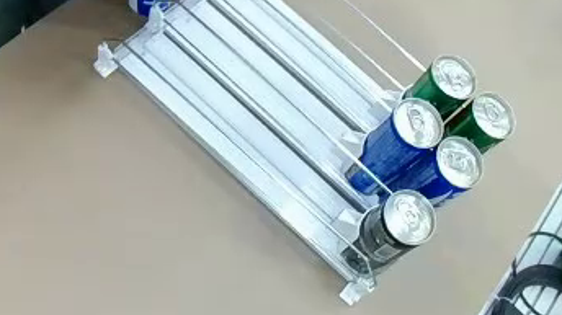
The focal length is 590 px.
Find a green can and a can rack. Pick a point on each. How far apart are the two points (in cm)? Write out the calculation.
Green can: at (484, 121), depth: about 56.0 cm
Can rack: at (280, 103), depth: about 66.3 cm
Gap in the image plane: about 20.4 cm
Depth gap = 66.3 - 56.0 = 10.3 cm
Straight-line distance = sqrt(gap in the image plane^2 + depth gap^2) = sqrt(20.4^2 + 10.3^2) = 22.9 cm
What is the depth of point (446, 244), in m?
0.668
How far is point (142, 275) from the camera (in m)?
0.566
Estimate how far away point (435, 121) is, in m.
0.542
